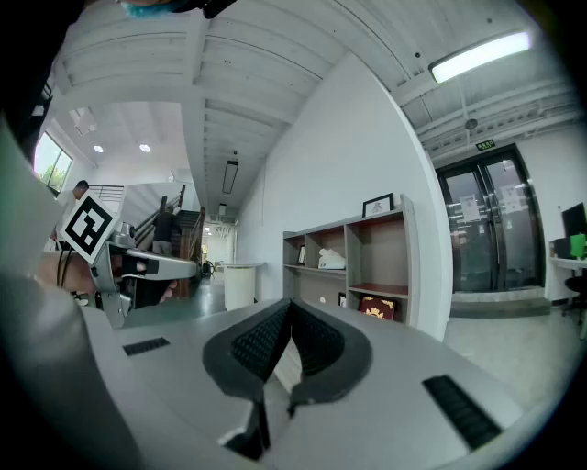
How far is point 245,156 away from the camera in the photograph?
6.818ft

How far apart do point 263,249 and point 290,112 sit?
1.71 metres

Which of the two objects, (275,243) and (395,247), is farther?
(275,243)

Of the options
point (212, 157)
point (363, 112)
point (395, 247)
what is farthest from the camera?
point (212, 157)

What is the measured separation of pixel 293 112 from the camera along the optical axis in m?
1.24

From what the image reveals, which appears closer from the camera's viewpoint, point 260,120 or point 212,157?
point 260,120

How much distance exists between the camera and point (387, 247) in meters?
0.51

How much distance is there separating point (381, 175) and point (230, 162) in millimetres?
2093

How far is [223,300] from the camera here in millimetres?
2250

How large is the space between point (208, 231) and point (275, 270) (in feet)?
11.95

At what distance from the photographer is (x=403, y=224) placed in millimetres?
457

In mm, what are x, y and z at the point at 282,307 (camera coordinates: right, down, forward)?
(-9, 55, 96)

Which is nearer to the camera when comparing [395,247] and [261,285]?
[395,247]

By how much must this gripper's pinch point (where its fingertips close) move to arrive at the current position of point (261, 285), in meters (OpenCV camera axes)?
(-0.452, 0.662, 1.730)

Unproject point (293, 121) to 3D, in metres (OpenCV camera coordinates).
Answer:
(-0.019, -1.252, 1.290)

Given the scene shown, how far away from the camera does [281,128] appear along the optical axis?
1.58 m

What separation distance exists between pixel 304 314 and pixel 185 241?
2.87 m

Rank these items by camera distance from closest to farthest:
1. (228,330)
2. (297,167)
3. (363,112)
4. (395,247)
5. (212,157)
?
(228,330)
(395,247)
(363,112)
(297,167)
(212,157)

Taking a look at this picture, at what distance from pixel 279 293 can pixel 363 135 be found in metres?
1.46

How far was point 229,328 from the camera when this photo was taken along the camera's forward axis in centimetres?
6.3

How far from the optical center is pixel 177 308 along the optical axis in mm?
1586

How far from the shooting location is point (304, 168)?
1111 millimetres

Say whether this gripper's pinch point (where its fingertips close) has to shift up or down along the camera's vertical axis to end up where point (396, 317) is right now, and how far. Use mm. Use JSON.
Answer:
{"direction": "down", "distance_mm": 266}

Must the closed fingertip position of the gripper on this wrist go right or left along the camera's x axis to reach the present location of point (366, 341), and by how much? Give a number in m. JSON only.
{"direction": "right", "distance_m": 0.041}

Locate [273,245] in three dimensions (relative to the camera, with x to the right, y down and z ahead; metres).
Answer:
(-0.239, 0.133, 1.556)

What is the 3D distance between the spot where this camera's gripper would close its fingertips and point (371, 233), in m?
0.59

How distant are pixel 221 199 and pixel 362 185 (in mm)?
3943
